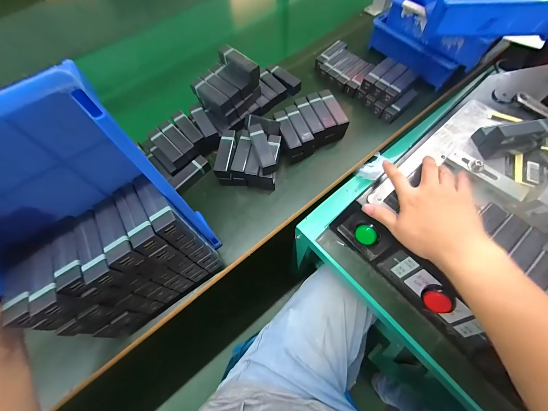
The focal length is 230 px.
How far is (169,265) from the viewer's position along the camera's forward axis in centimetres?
29.9

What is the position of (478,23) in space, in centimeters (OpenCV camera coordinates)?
(34.0, -30.3, 38.5)

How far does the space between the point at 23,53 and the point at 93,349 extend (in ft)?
3.50

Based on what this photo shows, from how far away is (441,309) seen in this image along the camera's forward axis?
1.178ft

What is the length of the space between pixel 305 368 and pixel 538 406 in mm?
307

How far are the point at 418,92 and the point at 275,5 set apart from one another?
718 millimetres

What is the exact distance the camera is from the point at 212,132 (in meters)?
0.44

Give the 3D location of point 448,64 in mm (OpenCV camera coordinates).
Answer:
(348, -281, 464)

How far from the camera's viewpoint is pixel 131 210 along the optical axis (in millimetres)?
263

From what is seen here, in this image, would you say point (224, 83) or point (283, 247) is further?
point (283, 247)

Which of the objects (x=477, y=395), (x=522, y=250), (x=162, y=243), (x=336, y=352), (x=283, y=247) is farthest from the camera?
(x=283, y=247)

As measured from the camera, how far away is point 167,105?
796mm

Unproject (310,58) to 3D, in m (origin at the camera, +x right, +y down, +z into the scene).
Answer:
(0.091, -0.367, 0.580)

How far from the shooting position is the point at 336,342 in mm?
468

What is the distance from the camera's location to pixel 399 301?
398mm

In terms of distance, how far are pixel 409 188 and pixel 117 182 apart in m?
0.41

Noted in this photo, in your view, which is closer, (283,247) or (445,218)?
(445,218)

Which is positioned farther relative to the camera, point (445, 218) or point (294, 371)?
point (294, 371)

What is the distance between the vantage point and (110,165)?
0.938ft

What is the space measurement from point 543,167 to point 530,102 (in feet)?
0.46

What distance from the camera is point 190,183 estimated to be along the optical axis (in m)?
0.45

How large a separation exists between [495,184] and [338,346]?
399mm

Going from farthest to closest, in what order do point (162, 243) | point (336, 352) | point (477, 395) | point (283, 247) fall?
1. point (283, 247)
2. point (336, 352)
3. point (477, 395)
4. point (162, 243)
